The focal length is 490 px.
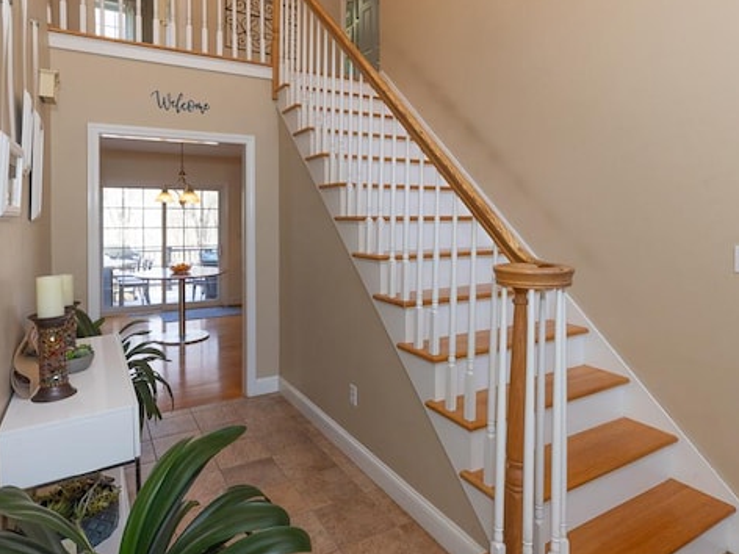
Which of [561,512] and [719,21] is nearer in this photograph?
[561,512]

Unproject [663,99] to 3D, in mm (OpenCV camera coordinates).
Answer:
(1380, -834, 2271)

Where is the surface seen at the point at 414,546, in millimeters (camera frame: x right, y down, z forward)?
(197, 1179, 2151)

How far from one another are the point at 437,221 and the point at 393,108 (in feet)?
1.86

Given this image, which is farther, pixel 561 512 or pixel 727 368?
pixel 727 368

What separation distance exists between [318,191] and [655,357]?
218 cm

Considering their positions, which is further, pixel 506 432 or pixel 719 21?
pixel 719 21

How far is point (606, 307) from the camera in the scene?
2.57 m

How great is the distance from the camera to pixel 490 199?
3.25 metres

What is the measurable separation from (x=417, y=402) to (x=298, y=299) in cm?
162

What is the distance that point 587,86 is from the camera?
261 centimetres

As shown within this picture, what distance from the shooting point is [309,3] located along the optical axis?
11.3ft

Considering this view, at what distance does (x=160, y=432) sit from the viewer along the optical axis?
3.38 meters

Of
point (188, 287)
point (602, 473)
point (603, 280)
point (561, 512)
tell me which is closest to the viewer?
point (561, 512)

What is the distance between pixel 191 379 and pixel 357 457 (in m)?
2.32

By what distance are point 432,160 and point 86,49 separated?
2.75 metres

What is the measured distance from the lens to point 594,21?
258 cm

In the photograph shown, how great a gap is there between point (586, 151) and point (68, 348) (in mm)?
2545

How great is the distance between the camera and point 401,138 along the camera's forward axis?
3.83 m

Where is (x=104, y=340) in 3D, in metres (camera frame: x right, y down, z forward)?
(-1.28, 0.31, 2.42)

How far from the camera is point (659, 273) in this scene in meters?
2.31

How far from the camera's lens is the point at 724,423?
210 cm

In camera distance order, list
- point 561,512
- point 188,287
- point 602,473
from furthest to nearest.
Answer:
1. point 188,287
2. point 602,473
3. point 561,512
